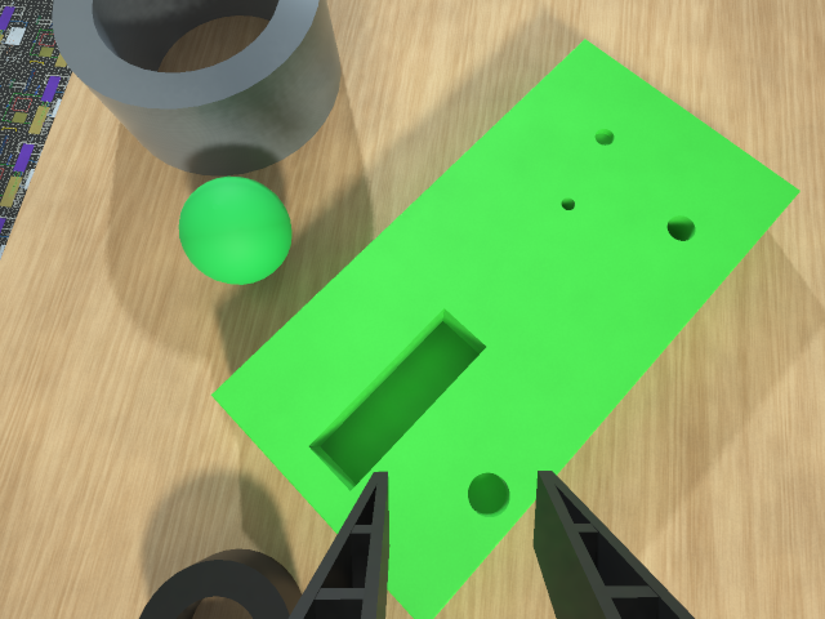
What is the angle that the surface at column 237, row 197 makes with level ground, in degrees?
23°.
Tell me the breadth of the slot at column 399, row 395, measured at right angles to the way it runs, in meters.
0.021 meters.
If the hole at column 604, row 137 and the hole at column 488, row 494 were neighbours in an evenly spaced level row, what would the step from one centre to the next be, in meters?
0.146 meters.
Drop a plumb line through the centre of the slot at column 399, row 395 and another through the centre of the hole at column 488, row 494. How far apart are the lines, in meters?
0.045 meters.
